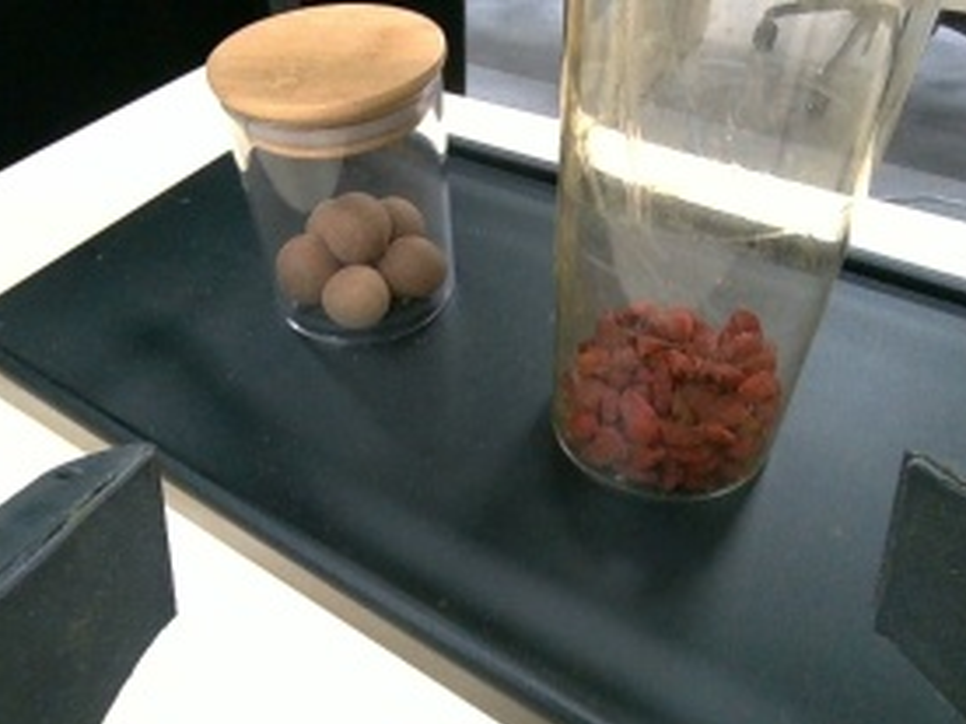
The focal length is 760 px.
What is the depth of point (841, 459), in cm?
21.5
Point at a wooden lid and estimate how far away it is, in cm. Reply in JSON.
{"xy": [323, 64], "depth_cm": 20.9}
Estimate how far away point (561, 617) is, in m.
0.189
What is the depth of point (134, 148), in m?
0.383
